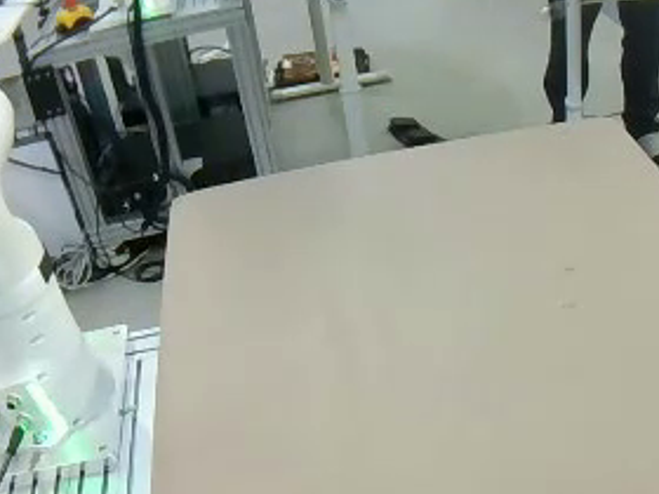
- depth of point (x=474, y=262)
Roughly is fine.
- approximately 881 mm
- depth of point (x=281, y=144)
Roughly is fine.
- approximately 3084 mm
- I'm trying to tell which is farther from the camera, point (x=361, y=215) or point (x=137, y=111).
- point (x=137, y=111)
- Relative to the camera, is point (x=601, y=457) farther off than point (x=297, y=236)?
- no
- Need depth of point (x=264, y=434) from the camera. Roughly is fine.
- approximately 729 mm
